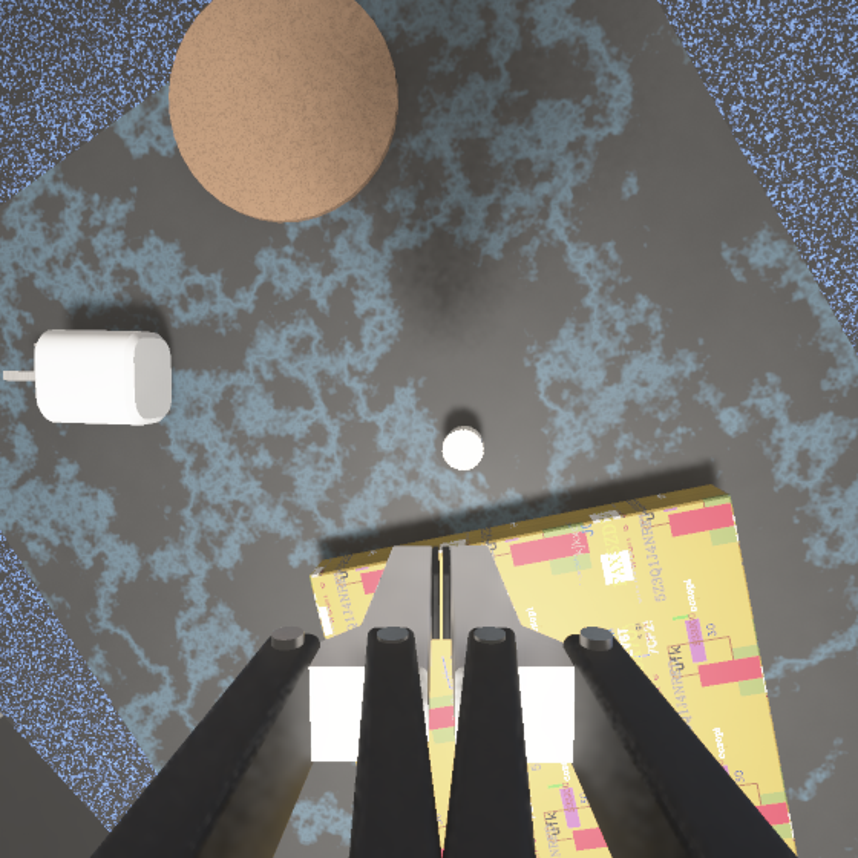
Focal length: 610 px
fingertips to the point at column 578, row 186 under 0.26 m? Answer yes or no.

Yes.

how far ahead along the gripper direction is the plug at column 100, row 376
(in m) Use a full sentence.

In the gripper's forward direction, the gap from the tips to the plug at column 100, row 376 measures 0.109 m.

Side offset from my fingertips to the plug at column 100, row 376 in m? Use a full sentence.

The lateral move that lines the hand up with the plug at column 100, row 376 is 0.138 m left.

To aim at the cap at column 463, row 448, where should the TCP go, across and up or down in m? Use a full sentence.

The sideways and vertical offset from the gripper's axis to the cap at column 463, row 448 is 0.010 m right and 0.013 m up.

